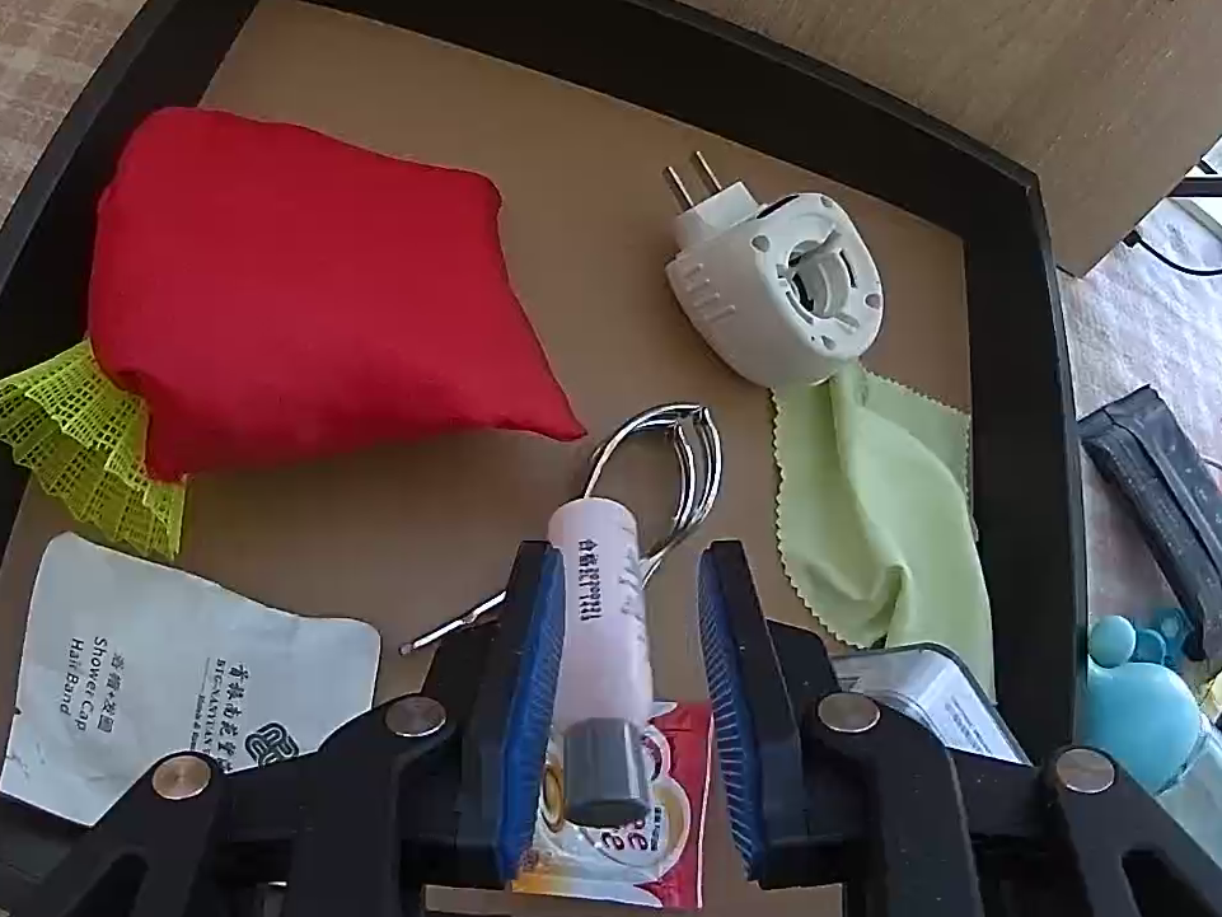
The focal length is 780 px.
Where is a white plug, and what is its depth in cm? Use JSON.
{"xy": [778, 286], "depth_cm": 22.7}
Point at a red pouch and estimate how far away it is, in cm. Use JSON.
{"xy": [314, 286], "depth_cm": 17.6}
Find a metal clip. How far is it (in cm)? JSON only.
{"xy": [665, 469], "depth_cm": 24.6}
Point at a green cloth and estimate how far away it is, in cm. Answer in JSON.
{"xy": [881, 500], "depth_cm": 24.3}
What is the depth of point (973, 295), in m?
0.33
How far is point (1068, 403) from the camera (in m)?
0.27
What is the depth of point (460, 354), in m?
0.19
